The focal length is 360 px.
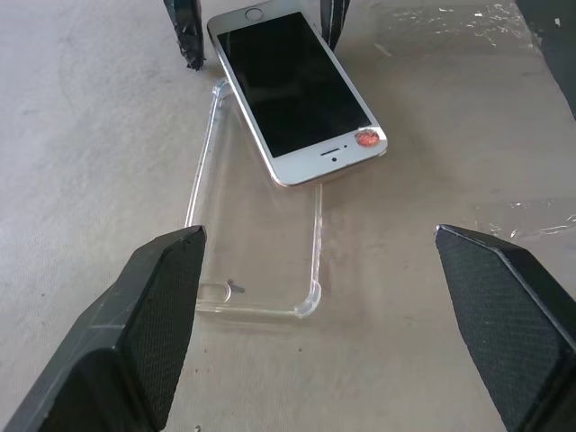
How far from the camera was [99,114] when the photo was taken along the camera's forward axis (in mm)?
195

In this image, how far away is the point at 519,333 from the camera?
0.07m

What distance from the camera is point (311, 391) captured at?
5.08 inches

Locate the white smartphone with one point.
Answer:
[298,94]

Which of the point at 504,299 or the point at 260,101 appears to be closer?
the point at 504,299

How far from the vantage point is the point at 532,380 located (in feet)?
0.21

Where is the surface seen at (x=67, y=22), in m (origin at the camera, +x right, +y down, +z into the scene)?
(-0.143, -0.128, 0.228)

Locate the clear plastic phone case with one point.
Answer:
(257, 242)

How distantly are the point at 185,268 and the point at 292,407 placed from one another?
0.07 m

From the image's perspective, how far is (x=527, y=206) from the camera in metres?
0.16

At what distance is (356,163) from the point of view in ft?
0.52

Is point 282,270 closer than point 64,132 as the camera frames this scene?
Yes

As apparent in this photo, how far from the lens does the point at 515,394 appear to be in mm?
68

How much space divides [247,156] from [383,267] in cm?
8.6

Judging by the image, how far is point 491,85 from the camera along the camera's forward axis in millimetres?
191

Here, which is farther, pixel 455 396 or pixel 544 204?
pixel 544 204

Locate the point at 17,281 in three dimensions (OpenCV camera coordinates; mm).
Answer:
(-118, 28, 154)

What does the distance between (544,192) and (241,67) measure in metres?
0.16

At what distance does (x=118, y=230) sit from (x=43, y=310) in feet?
0.14
